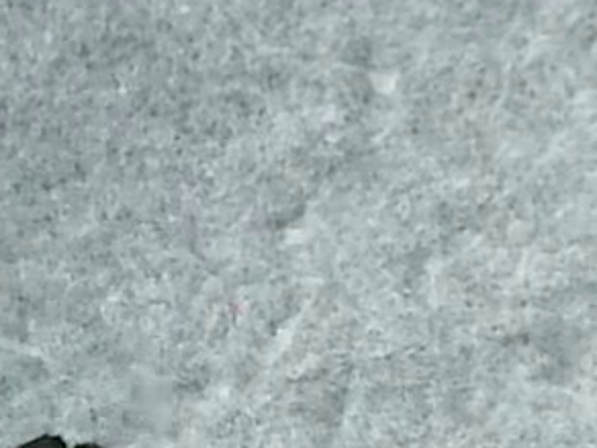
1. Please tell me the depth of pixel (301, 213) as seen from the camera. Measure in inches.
6.1
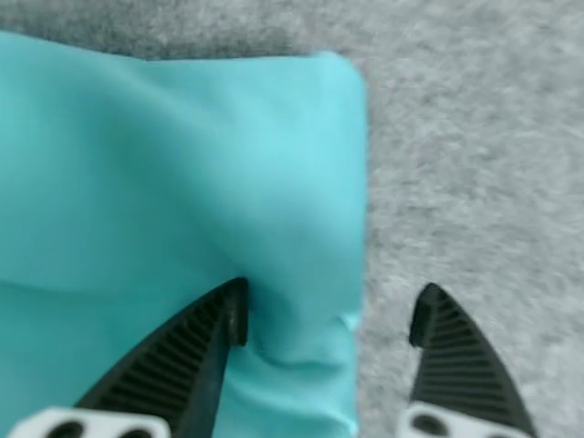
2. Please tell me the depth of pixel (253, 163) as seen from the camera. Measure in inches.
5.4
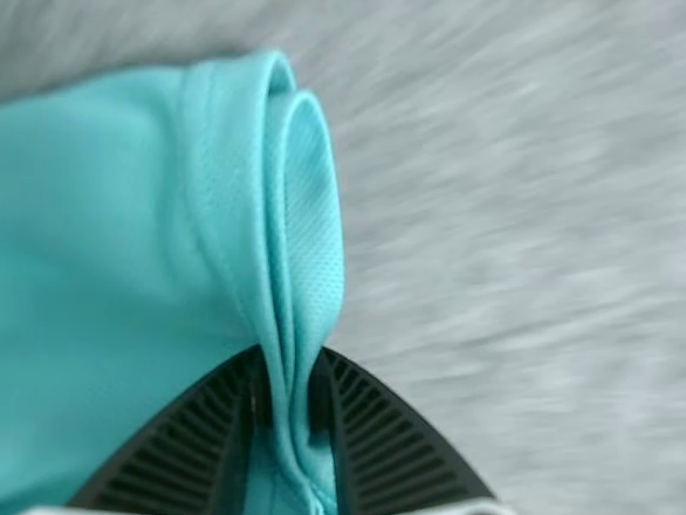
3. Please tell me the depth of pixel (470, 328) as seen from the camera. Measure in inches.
7.2
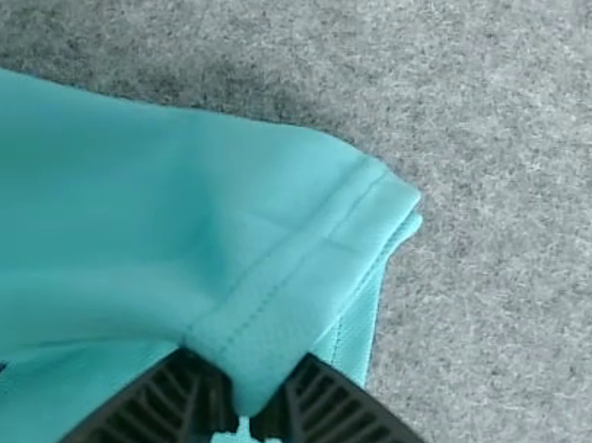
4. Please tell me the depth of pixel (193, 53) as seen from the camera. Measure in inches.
9.6
